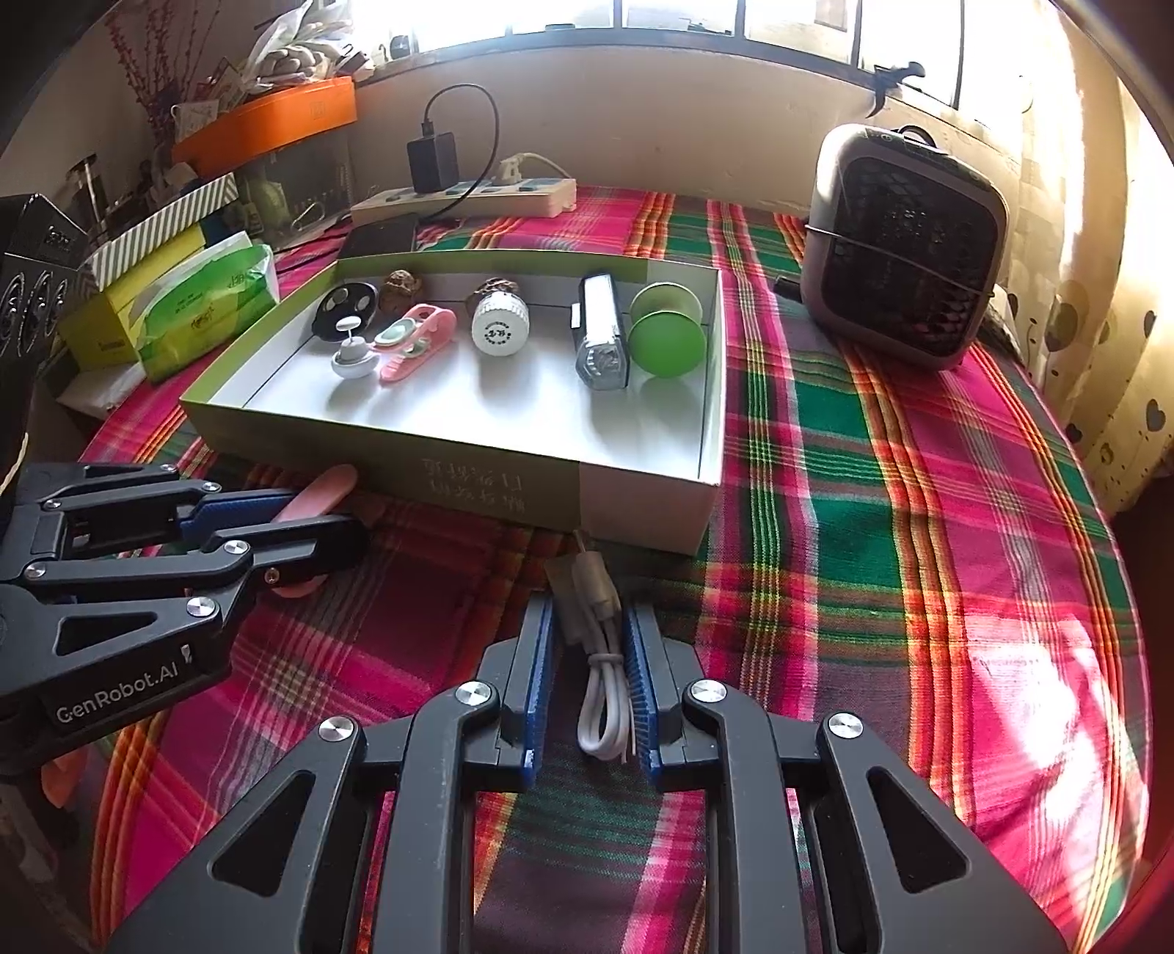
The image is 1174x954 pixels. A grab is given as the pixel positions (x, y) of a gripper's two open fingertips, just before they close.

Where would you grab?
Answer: [[325, 382], [470, 327]]

